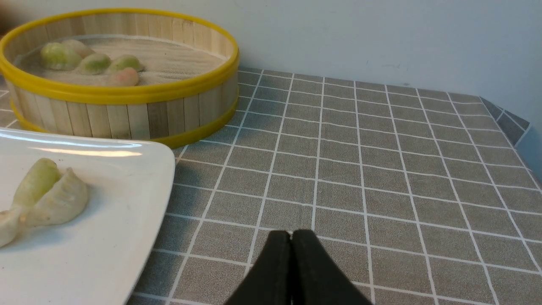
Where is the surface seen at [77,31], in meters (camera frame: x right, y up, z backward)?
(-0.268, 0.171, -0.513)

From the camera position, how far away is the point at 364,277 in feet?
0.952

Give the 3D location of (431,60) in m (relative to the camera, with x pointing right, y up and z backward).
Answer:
(0.222, 0.144, -0.562)

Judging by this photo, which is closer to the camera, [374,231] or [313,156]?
[374,231]

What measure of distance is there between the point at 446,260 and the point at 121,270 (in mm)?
249

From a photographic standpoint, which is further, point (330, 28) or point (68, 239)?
point (330, 28)

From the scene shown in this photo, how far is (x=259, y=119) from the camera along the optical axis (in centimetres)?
46.9

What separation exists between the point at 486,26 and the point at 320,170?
0.335 meters

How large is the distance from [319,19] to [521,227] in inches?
14.18

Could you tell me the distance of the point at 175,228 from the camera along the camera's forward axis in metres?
0.314

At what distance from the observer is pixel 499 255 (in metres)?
0.319

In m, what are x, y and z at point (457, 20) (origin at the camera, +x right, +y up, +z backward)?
(0.242, 0.189, -0.525)

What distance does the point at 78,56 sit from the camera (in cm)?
47.0

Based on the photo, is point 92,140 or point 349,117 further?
point 349,117

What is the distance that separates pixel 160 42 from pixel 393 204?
39.7 cm

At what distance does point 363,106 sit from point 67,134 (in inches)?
13.99

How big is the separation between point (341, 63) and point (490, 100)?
23.4 centimetres

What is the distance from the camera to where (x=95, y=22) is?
0.521m

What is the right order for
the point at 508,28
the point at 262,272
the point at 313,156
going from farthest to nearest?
the point at 508,28
the point at 313,156
the point at 262,272

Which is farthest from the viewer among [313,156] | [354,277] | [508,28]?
[508,28]

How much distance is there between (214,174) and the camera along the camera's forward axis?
1.229 ft

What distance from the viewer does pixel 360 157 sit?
42.2 cm

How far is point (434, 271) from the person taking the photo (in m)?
0.301
